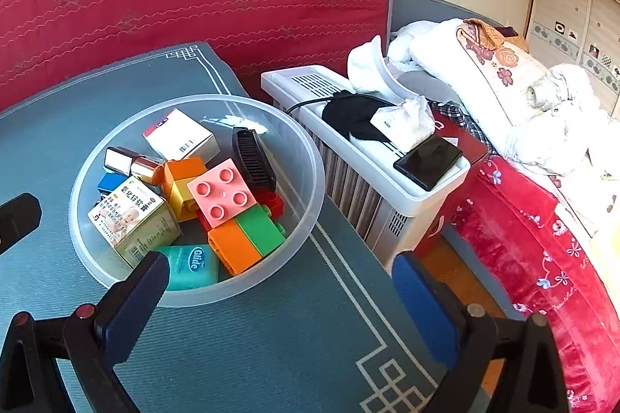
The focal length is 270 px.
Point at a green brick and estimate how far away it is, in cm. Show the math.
Position in the image: (259, 229)
Edges: (248, 238), (271, 220)
Apparent span = sqrt((271 - 248)**2 + (238 - 220)**2) = 29 px
Physical span ~ 1.8 cm
Depth = focal length * physical span / apparent span = 270 * 1.8 / 29 = 16.8 cm
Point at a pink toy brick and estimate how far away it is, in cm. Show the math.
Position in the image: (220, 191)
Edges: (208, 171), (234, 216)
Apparent span = sqrt((234 - 208)**2 + (216 - 171)**2) = 52 px
Physical span ~ 3.1 cm
Depth = focal length * physical span / apparent span = 270 * 3.1 / 52 = 16.1 cm
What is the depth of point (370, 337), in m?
0.156
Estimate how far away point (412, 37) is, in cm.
95.3
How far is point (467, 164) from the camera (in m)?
0.431
